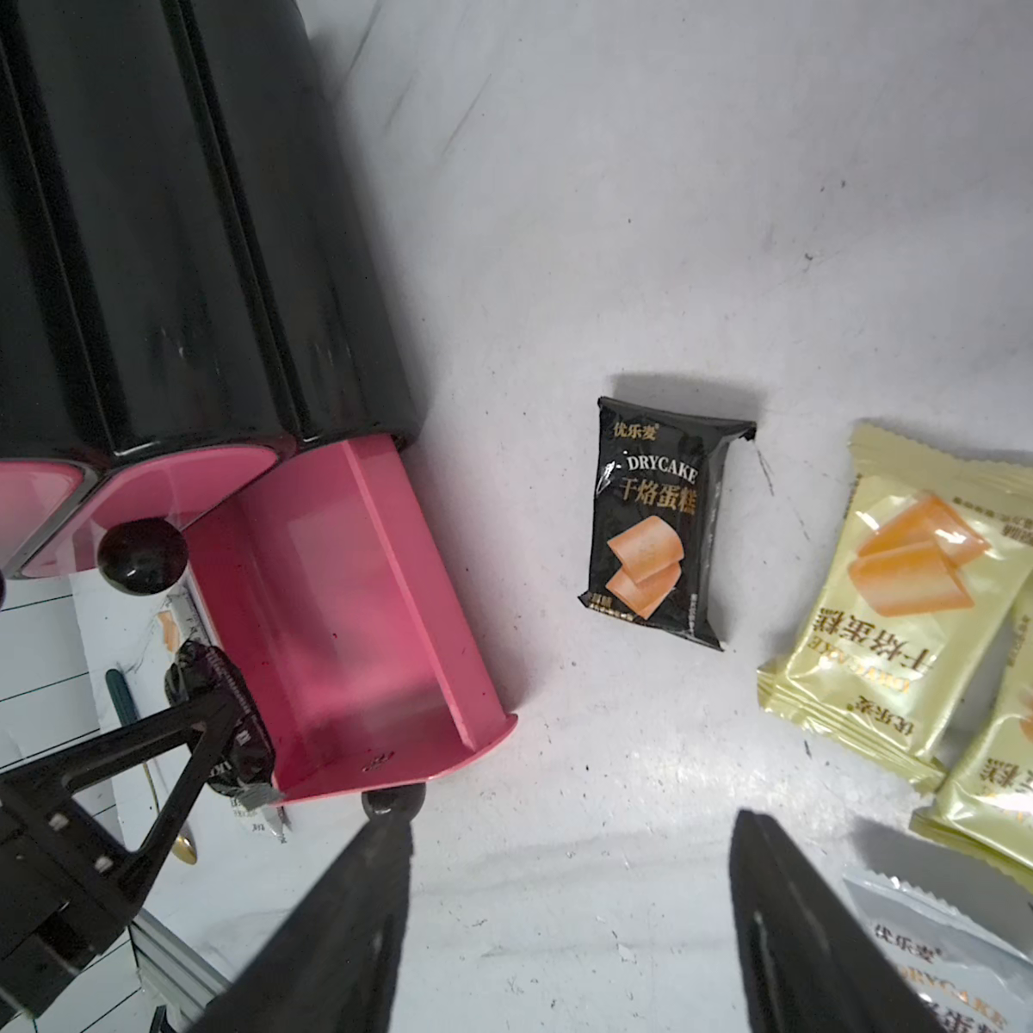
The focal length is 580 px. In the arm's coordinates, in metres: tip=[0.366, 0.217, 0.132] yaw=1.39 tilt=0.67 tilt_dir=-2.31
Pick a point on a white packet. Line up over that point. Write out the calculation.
White packet: pixel (968, 974)
Where the gripper would land: (776, 644)
Error right in the picture ~ 0.058 m
Error up in the picture ~ -0.081 m
Picture right, in the arm's axes = (cos(yaw), sin(yaw)) = (cos(1.39), sin(1.39)) = (0.180, 0.984)
Picture up, in the arm's axes = (-sin(yaw), cos(yaw)) = (-0.984, 0.180)
Move = error right * picture right + error up * picture up = 0.058 * (0.180, 0.984) + (-0.081) * (-0.984, 0.180) = (0.090, 0.042) m
New position = tip + move = (0.366, 0.217) + (0.090, 0.042) = (0.456, 0.259) m
Length of the move = sqrt(0.090**2 + 0.042**2) = 0.099 m
Lined up to begin with (within 0.02 m)? 0.099 >= 0.02, so no
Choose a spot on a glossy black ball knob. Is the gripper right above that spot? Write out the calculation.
Glossy black ball knob: pixel (141, 550)
Where the gripper would land: (776, 644)
Error right in the picture ~ -0.222 m
Error up in the picture ~ 0.020 m
Picture right, in the arm's axes = (cos(yaw), sin(yaw)) = (cos(1.39), sin(1.39)) = (0.180, 0.984)
Picture up, in the arm's axes = (-sin(yaw), cos(yaw)) = (-0.984, 0.180)
Move = error right * picture right + error up * picture up = -0.222 * (0.180, 0.984) + 0.020 * (-0.984, 0.180) = (-0.060, -0.215) m
New position = tip + move = (0.366, 0.217) + (-0.060, -0.215) = (0.306, 0.002) m
Length of the move = sqrt((-0.060)**2 + (-0.215)**2) = 0.223 m
Lined up (within 0.02 m)? 0.223 >= 0.02, so no
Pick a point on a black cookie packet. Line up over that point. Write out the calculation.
Black cookie packet: pixel (658, 449)
Where the gripper would land: (776, 644)
Error right in the picture ~ -0.034 m
Error up in the picture ~ 0.059 m
Picture right, in the arm's axes = (cos(yaw), sin(yaw)) = (cos(1.39), sin(1.39)) = (0.180, 0.984)
Picture up, in the arm's axes = (-sin(yaw), cos(yaw)) = (-0.984, 0.180)
Move = error right * picture right + error up * picture up = -0.034 * (0.180, 0.984) + 0.059 * (-0.984, 0.180) = (-0.064, -0.023) m
New position = tip + move = (0.366, 0.217) + (-0.064, -0.023) = (0.302, 0.194) m
Length of the move = sqrt((-0.064)**2 + (-0.023)**2) = 0.068 m
Lined up to begin with (within 0.02 m)? 0.068 >= 0.02, so no
